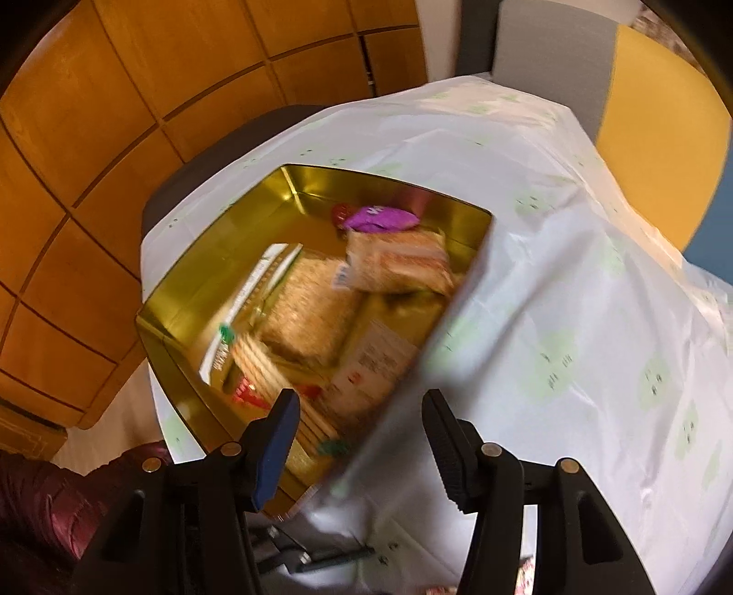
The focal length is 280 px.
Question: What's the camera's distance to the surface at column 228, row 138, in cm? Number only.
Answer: 60.6

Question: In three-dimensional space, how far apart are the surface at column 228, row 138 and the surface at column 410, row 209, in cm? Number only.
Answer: 68.2

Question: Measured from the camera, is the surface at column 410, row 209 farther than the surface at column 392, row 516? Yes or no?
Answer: Yes.

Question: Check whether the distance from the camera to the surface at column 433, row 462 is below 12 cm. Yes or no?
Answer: No.

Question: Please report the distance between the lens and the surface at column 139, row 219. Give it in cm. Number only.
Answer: 65.1

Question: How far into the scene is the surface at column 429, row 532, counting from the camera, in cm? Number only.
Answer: 14.0

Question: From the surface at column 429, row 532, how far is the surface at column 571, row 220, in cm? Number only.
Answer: 30.6

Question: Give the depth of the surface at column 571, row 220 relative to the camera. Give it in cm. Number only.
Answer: 21.6

